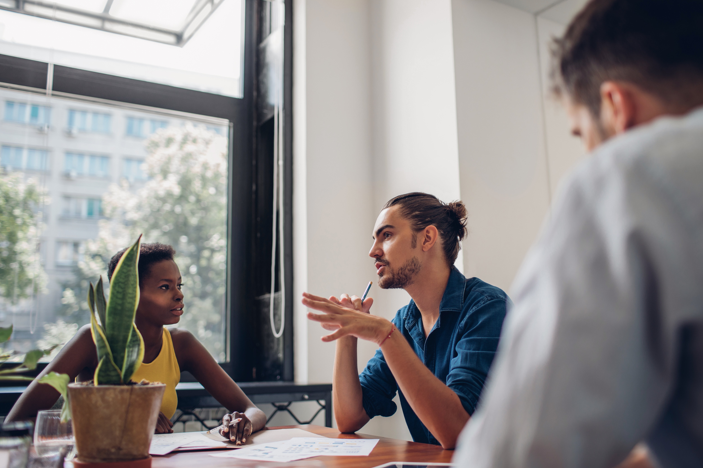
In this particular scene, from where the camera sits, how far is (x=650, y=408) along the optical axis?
341mm

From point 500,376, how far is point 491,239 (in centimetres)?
185

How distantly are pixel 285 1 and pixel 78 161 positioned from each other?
125cm

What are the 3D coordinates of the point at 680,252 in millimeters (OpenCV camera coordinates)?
(201, 11, 330)

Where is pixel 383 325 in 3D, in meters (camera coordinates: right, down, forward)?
(0.07, 0.21, 1.24)

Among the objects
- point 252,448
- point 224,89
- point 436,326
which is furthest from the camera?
point 224,89

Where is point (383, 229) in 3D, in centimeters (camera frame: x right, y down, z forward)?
(11, -1, 177)

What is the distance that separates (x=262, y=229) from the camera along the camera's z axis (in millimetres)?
2705

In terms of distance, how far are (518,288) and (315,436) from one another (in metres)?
1.06

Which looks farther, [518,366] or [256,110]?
[256,110]

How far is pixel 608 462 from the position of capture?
34cm

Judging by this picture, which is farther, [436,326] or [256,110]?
[256,110]

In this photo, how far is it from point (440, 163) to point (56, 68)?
169cm

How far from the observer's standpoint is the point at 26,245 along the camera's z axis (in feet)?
7.14

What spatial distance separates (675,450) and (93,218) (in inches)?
94.7

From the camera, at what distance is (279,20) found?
2731 mm

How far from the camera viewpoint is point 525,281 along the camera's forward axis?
39cm

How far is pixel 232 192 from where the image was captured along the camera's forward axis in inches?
107

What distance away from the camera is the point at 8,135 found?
2219mm

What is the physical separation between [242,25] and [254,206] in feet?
3.17

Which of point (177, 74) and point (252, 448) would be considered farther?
point (177, 74)

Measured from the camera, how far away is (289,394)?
2.16 m

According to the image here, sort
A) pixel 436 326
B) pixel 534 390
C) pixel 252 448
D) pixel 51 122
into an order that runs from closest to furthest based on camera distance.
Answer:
pixel 534 390 < pixel 252 448 < pixel 436 326 < pixel 51 122
